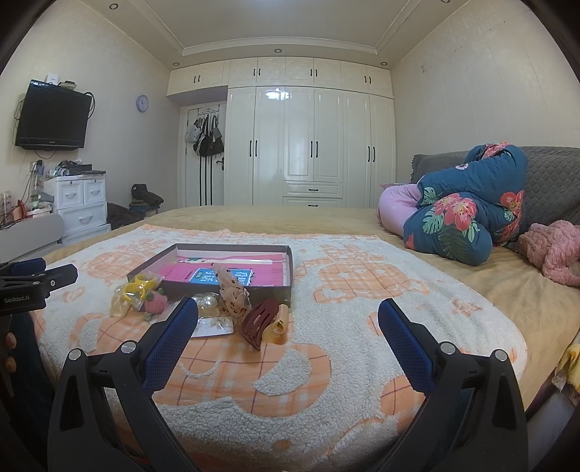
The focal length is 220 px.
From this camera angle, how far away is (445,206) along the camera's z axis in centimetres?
56.1

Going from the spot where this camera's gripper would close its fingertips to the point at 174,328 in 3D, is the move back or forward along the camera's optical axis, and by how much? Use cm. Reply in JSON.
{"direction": "back", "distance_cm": 5.1}

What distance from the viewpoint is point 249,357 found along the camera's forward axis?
221 mm

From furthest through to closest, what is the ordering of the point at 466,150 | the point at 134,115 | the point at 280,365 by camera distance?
the point at 134,115 → the point at 466,150 → the point at 280,365

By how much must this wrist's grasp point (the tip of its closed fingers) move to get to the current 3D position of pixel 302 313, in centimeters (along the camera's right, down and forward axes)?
(2.0, 7.4, 19.1)

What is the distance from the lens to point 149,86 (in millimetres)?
2004

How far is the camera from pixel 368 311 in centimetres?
31.2

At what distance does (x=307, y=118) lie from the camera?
8.746 feet

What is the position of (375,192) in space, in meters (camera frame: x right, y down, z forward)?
(1.224, -0.647, 2.891)

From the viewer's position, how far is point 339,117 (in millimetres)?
2652

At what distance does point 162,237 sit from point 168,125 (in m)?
3.014

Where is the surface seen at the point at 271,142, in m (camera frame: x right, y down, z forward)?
(-0.214, -1.263, 2.745)

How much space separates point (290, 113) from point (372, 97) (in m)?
1.233

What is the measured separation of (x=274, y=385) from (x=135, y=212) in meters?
2.088

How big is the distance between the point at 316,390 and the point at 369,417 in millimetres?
61

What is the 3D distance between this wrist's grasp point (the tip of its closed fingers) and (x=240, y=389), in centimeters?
12.9

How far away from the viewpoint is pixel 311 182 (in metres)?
2.875

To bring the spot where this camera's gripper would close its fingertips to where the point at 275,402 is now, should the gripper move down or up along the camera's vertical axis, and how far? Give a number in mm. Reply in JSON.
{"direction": "down", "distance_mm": 117}

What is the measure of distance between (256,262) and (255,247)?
1.56 inches

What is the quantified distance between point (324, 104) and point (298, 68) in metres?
0.688

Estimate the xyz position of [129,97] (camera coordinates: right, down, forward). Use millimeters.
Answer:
(-1858, -1656, 1708)

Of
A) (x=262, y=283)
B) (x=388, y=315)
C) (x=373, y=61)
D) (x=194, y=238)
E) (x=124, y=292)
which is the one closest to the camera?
(x=388, y=315)

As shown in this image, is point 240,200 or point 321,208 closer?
point 321,208

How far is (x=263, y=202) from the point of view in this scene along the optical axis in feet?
9.621

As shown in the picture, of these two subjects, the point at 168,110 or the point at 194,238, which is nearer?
the point at 194,238

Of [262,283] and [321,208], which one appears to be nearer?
[262,283]

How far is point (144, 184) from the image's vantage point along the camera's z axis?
7.596ft
